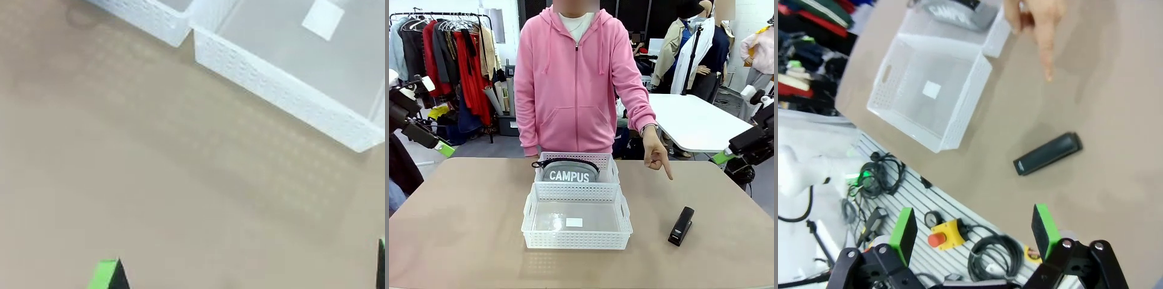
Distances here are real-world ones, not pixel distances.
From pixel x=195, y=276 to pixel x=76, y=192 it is 0.131m.
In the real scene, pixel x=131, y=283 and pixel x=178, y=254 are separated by 0.048m, point to point.
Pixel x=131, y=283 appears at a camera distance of 0.381m.
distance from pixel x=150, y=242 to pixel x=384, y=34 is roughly 0.348m
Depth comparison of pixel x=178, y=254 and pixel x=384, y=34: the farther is pixel x=384, y=34.
